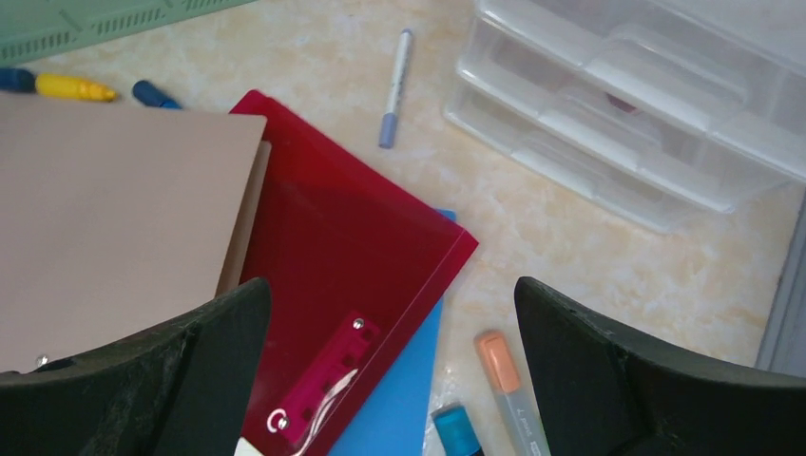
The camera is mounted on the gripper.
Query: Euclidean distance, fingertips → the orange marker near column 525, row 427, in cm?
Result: 23.3 cm
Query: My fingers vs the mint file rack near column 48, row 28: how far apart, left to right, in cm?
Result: 30.1 cm to the left
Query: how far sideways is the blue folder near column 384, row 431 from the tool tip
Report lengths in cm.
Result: 1.0 cm to the left
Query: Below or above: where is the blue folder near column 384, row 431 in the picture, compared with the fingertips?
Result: below
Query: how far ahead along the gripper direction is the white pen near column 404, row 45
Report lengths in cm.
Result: 30.6 cm
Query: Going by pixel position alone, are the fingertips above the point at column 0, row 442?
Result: yes
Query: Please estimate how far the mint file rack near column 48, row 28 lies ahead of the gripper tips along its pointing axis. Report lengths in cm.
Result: 28.0 cm
